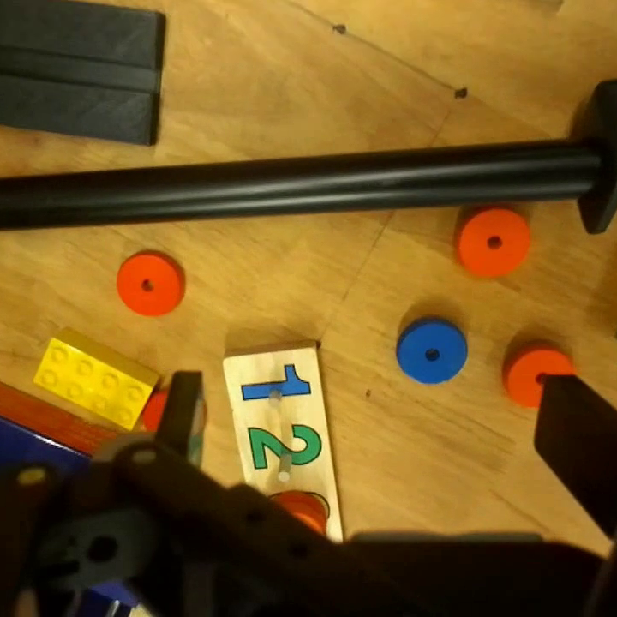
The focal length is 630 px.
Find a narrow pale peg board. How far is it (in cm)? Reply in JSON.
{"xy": [258, 369], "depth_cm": 35.5}
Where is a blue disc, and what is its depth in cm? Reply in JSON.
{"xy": [434, 341], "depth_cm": 34.1}
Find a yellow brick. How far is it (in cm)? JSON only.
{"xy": [86, 374], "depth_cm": 35.6}
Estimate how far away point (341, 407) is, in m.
0.370
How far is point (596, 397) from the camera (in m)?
0.141
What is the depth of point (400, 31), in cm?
30.7
